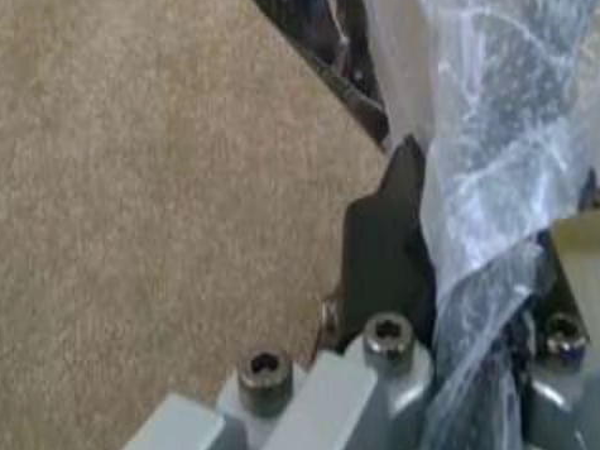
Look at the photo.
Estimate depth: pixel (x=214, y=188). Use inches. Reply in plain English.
Pixel (x=214, y=188) sits 18.1 in from the camera.

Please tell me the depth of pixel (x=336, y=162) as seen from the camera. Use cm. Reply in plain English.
In camera coordinates, pixel (x=336, y=162) has a depth of 48.4 cm.

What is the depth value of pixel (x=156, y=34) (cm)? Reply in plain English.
Seen from the camera, pixel (x=156, y=34) lies at a depth of 50.5 cm.

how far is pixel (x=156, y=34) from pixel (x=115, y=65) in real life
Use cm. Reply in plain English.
A string stretched from pixel (x=115, y=65) to pixel (x=156, y=34) would measure 3.8 cm.

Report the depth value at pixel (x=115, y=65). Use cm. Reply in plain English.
The depth of pixel (x=115, y=65) is 48.9 cm.

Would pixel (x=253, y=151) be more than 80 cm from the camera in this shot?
Nope.

